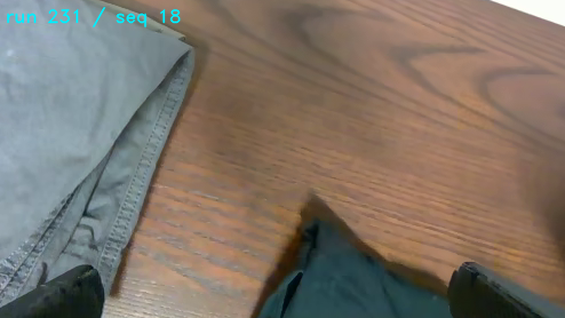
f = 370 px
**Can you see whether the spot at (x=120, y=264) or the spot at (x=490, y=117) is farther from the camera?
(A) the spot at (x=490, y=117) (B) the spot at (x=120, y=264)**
A

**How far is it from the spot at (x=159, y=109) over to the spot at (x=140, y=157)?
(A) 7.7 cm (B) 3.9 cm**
B

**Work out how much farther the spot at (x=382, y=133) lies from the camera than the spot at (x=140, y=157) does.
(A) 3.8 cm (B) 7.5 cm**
B

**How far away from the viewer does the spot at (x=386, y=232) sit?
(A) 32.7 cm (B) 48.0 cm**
A

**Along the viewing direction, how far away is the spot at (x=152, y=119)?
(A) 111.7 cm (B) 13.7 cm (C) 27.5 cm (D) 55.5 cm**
C

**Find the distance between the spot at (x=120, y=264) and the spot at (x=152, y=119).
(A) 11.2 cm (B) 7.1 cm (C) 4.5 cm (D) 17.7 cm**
A

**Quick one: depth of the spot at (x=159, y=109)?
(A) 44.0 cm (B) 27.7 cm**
B

